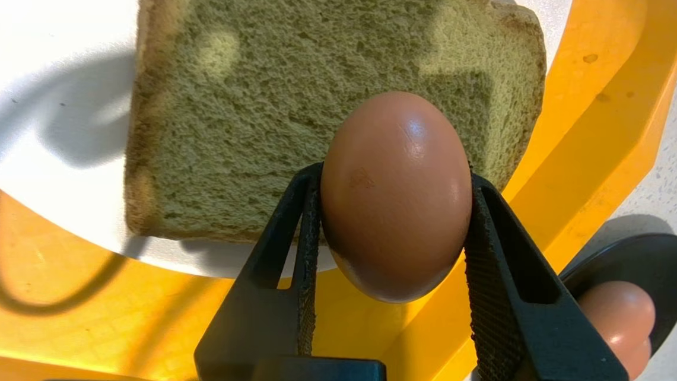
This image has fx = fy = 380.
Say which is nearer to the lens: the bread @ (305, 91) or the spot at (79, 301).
bread @ (305, 91)
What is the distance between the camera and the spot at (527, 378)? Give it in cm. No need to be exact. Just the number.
7
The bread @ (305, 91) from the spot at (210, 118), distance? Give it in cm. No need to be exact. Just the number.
3
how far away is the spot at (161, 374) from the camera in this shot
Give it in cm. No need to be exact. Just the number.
18
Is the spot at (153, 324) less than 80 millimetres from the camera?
No.
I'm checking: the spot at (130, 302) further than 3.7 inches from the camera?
Yes.
